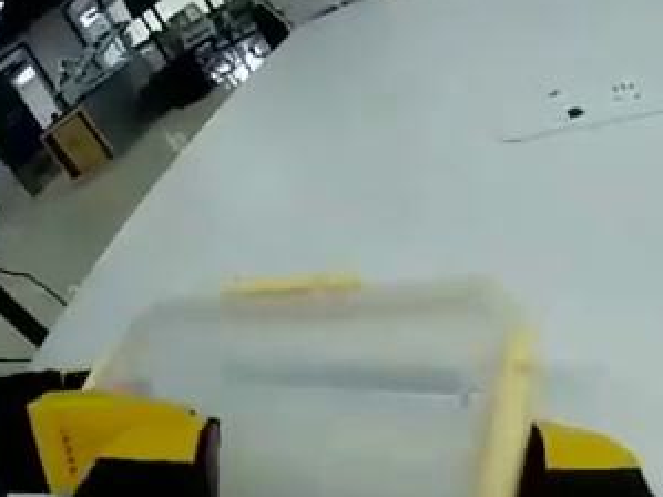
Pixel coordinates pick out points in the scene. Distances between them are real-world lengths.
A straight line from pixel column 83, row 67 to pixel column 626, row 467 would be 5.684 m long.
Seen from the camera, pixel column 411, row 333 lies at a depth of 0.183 m.
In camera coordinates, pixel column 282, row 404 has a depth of 0.209 m.
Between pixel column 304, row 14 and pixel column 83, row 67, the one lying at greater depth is pixel column 83, row 67.
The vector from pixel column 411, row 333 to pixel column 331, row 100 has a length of 0.375 m.
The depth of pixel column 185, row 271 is 0.382 m.
